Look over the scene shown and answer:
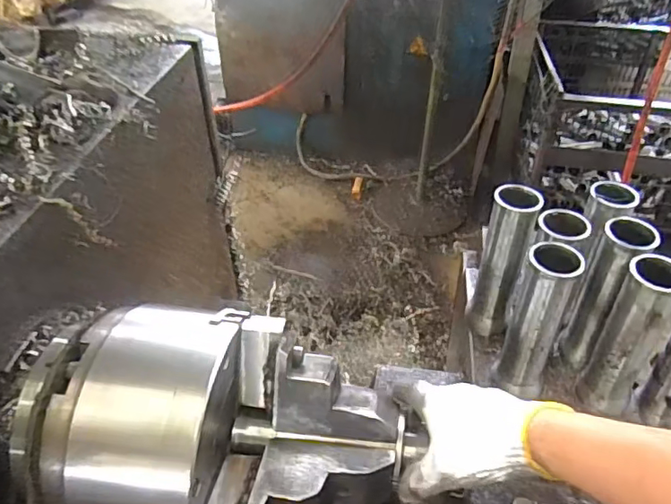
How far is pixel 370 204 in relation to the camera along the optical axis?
2.31m

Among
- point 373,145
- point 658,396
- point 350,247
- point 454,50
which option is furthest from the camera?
point 373,145

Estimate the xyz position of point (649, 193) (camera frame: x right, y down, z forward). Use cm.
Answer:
(112.5, -21.0, 191.8)

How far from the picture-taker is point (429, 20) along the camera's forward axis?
180.9 cm

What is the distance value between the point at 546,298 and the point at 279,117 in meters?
2.04

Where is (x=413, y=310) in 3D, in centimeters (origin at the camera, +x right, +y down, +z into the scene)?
(25.6, 19.2, 180.9)

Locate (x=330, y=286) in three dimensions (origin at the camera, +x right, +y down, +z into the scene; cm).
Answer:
(-1.7, 11.9, 191.6)

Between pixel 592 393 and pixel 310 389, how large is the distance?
0.32 m

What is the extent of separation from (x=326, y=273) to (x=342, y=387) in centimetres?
147.6

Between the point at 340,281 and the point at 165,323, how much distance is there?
4.874 ft

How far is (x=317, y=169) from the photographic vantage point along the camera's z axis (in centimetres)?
253.1

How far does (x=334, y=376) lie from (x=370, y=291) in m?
1.44

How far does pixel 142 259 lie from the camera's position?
713 mm

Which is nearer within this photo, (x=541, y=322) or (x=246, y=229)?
(x=541, y=322)

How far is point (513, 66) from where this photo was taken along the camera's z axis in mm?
1998

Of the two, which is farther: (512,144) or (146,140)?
(512,144)

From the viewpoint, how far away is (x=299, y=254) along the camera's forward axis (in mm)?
2090

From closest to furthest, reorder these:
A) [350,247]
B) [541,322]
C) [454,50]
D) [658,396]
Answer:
[541,322] → [658,396] → [454,50] → [350,247]

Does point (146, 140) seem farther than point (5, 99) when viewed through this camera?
Yes

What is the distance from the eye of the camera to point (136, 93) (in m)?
0.65

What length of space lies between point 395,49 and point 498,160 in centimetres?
60.5

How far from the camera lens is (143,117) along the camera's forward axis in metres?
0.64

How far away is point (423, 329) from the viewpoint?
1845 millimetres
